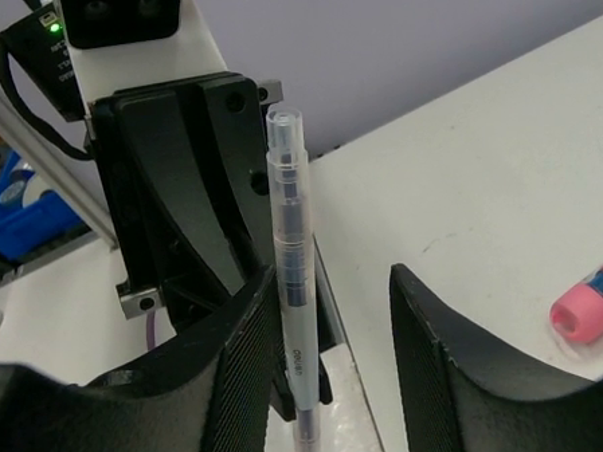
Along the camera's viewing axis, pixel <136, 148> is 7.4 inches out.
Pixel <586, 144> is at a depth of 23.0 inches.
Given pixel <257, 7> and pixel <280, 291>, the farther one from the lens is pixel <257, 7>.
